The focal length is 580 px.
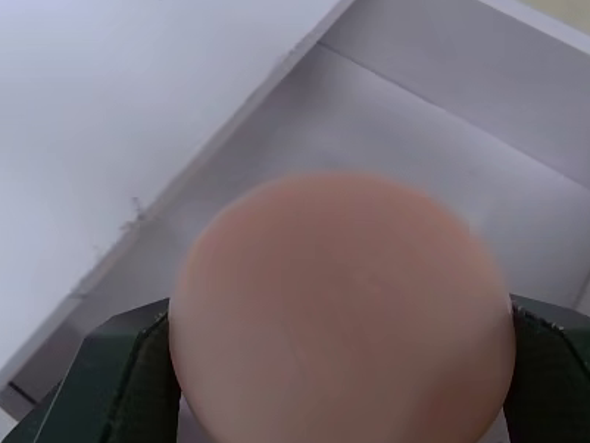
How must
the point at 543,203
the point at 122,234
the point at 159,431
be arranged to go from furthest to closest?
the point at 543,203 → the point at 122,234 → the point at 159,431

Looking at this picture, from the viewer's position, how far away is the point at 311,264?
0.085 metres

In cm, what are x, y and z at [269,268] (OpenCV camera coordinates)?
(-0.4, 0.7, 8.5)

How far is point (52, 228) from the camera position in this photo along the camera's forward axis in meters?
0.111

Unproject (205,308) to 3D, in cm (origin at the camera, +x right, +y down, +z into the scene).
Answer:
(-1.3, 1.3, 8.3)

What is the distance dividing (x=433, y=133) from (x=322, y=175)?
0.096 meters

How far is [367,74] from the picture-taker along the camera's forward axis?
0.609 ft

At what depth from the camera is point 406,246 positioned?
0.087 m

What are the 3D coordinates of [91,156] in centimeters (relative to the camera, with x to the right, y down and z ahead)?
(-4.2, -1.3, 12.0)

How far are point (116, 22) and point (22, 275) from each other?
0.065m

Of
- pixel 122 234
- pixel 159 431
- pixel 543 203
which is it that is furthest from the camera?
pixel 543 203

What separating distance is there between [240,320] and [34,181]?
6.1cm

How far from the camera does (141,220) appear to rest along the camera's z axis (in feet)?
0.370

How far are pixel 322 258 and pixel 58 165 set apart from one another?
0.064 m

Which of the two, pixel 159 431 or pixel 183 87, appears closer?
pixel 159 431

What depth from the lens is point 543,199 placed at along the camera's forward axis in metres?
0.171

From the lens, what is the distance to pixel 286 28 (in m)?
0.140

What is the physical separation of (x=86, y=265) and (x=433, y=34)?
0.113 meters

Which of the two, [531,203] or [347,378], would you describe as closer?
[347,378]

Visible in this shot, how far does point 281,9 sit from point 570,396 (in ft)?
0.357

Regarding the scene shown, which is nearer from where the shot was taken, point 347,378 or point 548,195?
point 347,378

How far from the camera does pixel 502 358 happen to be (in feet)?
0.268

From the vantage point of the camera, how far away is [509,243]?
16.7 cm
